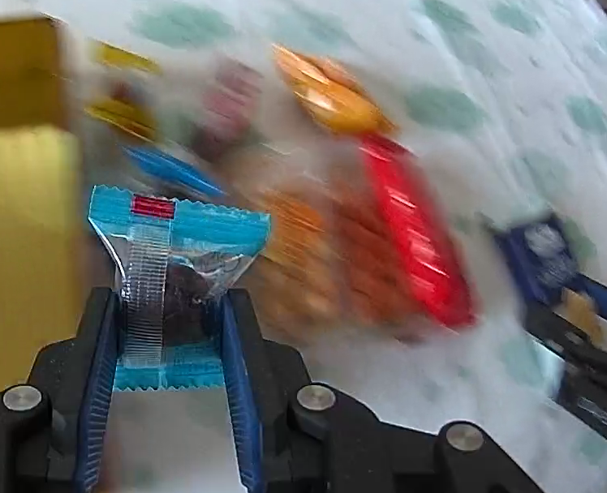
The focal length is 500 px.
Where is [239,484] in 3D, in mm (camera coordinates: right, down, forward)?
(-22, 107, 206)

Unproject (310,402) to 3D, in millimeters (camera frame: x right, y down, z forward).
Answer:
(2, 26, 81)

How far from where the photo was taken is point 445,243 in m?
0.26

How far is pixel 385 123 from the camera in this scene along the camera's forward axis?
30.3cm

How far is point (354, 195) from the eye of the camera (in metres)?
0.26

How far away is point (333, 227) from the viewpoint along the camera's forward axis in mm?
240

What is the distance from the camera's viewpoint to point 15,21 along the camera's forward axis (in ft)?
0.68

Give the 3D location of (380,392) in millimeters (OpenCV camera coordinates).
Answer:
(41, 73, 244)

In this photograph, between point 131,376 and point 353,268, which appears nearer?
point 131,376

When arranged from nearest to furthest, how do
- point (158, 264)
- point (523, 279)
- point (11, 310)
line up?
point (158, 264) < point (11, 310) < point (523, 279)

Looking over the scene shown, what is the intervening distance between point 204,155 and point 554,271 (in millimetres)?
229

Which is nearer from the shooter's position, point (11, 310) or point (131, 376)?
point (131, 376)

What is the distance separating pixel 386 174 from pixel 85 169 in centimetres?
15.8

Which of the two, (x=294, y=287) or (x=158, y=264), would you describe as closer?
(x=158, y=264)

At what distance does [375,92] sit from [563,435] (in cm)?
25.8

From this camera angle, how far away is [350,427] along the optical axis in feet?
0.25

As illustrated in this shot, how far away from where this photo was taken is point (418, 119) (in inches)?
13.02

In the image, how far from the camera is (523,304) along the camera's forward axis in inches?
11.56

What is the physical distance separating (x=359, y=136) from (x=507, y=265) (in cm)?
12.6

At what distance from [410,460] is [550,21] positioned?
21.84 inches

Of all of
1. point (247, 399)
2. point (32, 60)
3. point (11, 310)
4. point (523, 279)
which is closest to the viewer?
point (247, 399)

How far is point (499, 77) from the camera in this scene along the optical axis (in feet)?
1.27

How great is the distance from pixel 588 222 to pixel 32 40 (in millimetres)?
404
